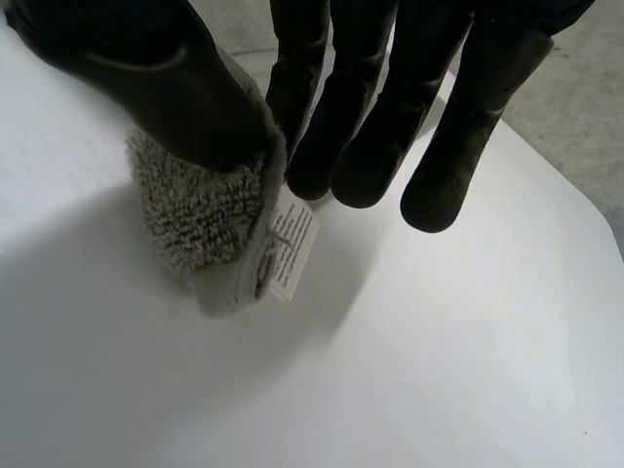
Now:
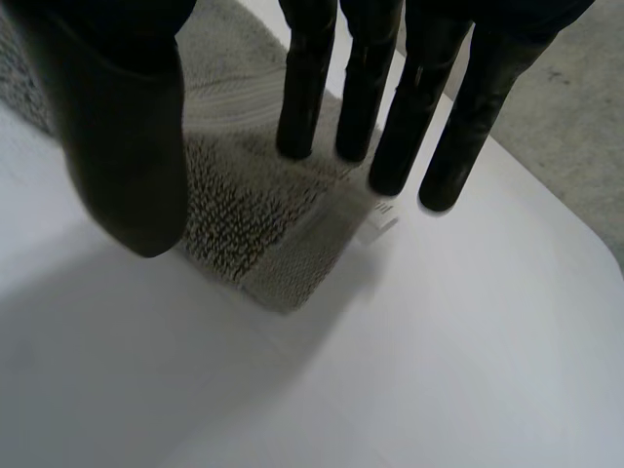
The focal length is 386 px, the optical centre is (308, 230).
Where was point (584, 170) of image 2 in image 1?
[581, 141]
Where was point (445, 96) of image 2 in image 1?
[447, 72]
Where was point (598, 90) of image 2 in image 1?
[595, 63]
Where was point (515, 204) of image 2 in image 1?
[518, 176]
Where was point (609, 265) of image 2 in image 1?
[604, 231]
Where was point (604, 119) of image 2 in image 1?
[601, 91]
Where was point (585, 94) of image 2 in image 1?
[583, 67]
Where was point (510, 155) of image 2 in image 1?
[511, 129]
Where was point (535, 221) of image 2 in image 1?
[537, 192]
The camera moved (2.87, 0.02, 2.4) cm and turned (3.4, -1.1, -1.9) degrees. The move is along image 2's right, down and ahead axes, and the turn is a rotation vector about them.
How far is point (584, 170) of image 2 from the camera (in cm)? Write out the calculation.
Match in image 1: (581, 141)
Lens distortion: small
With the camera's turn undone = (581, 141) rotated by (-3.4, 1.1, 1.9) degrees = (592, 173)
Parallax in x = 592 - 584 = 8 px, too small to triangulate
Depth by eye ~ 52.8 cm
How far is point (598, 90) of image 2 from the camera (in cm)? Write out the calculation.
Match in image 1: (595, 63)
Lens distortion: small
With the camera's turn undone = (595, 63) rotated by (-3.4, 1.1, 1.9) degrees = (605, 97)
Parallax in x = 605 - 598 = 7 px, too small to triangulate
Depth by eye ~ 48.6 cm
